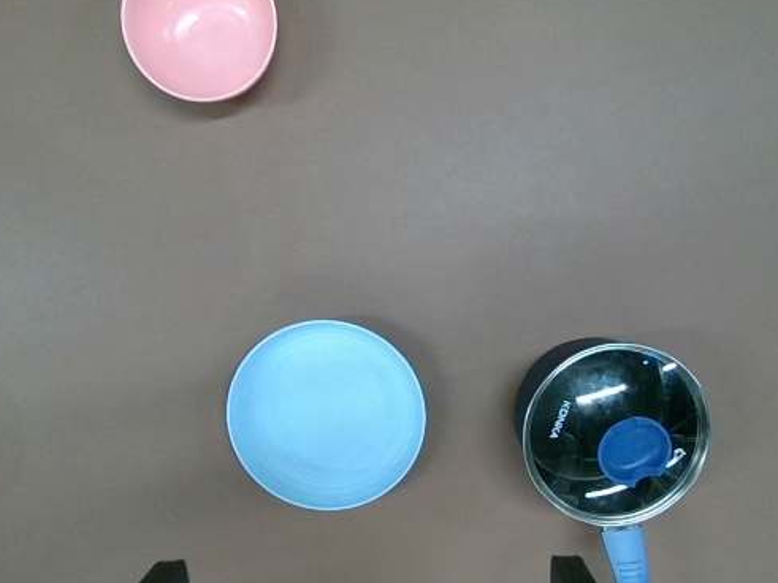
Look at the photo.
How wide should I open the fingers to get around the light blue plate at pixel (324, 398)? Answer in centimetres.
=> 20.0 cm, roughly.
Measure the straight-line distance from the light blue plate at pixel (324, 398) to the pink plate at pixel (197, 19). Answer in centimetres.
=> 38.2 cm or so.
